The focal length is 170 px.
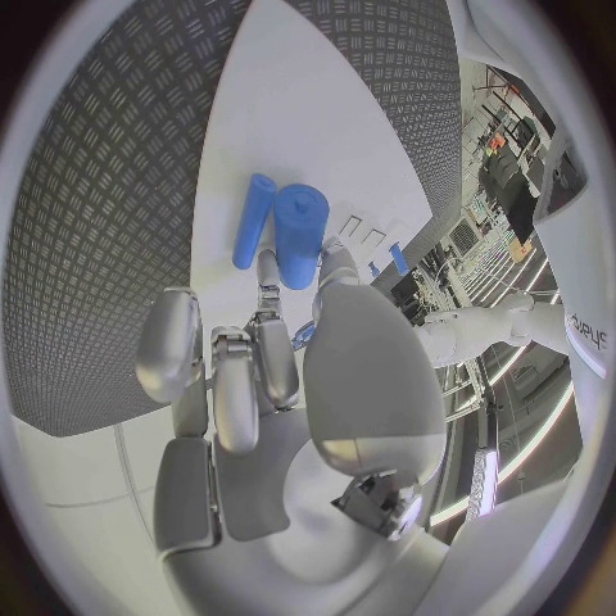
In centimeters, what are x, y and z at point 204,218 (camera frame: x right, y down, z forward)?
(-5.5, -4.0, 8.3)

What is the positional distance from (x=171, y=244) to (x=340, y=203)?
0.126 m

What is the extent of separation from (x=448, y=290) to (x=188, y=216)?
35.21 inches

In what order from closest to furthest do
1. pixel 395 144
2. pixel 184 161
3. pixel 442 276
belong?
pixel 184 161 → pixel 395 144 → pixel 442 276

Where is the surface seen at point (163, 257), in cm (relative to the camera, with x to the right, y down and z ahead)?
(-8.6, -2.5, 8.6)

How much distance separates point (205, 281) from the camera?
119 millimetres

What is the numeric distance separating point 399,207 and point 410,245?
0.661 feet

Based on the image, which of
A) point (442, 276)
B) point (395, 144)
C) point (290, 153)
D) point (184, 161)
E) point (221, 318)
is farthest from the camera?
point (442, 276)

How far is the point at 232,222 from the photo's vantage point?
0.315ft

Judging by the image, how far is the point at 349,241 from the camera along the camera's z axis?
0.159 m

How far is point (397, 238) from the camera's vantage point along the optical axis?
24.9 cm

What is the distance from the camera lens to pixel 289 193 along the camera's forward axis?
0.090 m

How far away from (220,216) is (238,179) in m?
0.021

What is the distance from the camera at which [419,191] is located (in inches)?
6.95

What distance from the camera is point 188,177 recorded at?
0.211ft

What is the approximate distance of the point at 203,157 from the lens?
0.197 feet

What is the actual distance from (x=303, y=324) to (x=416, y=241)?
310 mm

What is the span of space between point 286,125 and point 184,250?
3.31 inches

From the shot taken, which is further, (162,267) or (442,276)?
(442,276)

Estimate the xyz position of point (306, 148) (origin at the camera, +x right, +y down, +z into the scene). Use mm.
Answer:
(2, -72, 82)

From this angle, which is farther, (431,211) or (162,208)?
(431,211)

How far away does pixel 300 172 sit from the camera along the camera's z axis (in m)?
0.093

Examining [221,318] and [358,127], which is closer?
[358,127]
